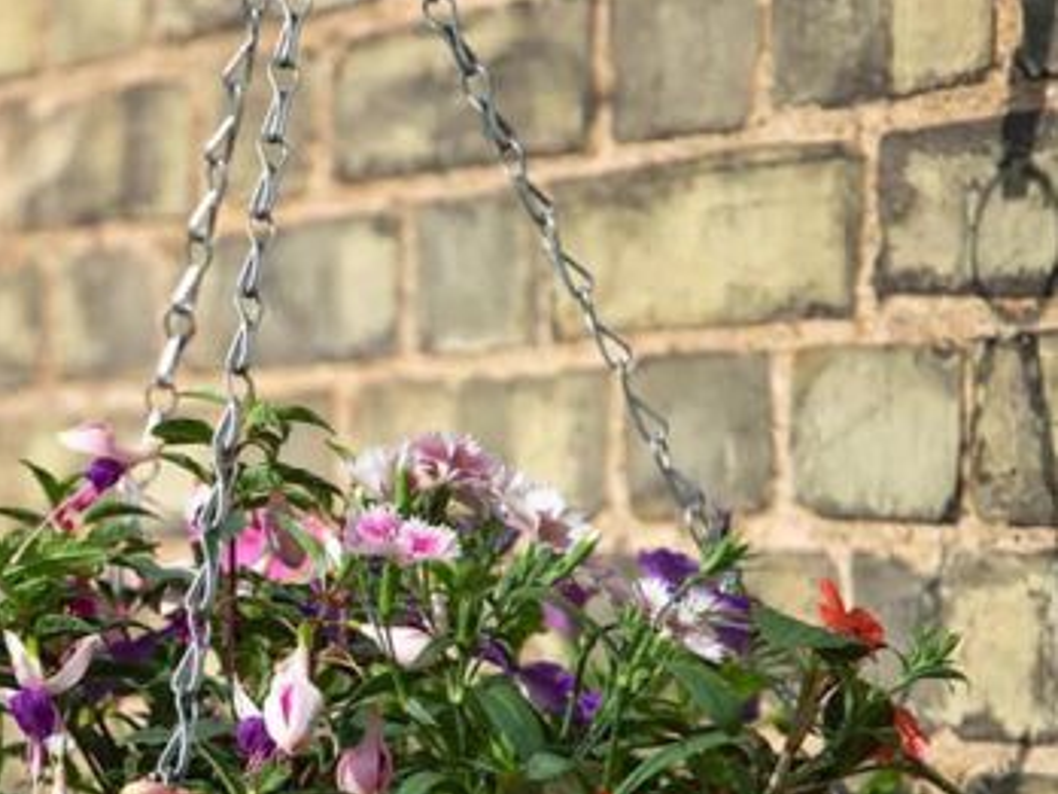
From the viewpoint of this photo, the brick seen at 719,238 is 182 cm away.
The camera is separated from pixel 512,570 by 148 cm.
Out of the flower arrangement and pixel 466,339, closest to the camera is the flower arrangement.
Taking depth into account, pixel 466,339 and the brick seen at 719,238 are 18 cm apart.
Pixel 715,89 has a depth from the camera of 181 cm.
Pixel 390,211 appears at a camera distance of 201 cm.
